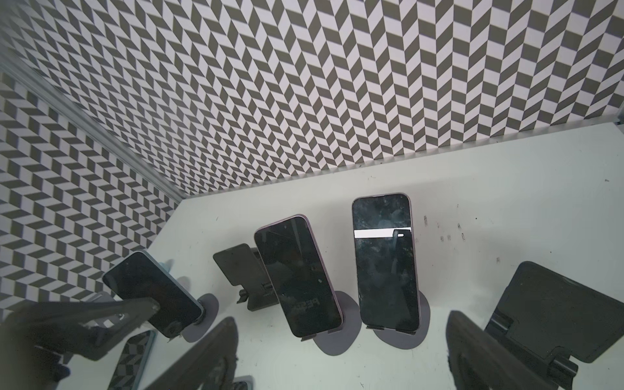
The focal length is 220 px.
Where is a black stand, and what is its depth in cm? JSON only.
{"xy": [239, 262], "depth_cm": 35.5}
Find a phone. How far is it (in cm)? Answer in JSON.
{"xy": [284, 240], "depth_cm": 25.6}
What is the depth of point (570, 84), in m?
0.35
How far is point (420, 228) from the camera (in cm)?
37.5
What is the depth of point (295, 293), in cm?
26.7
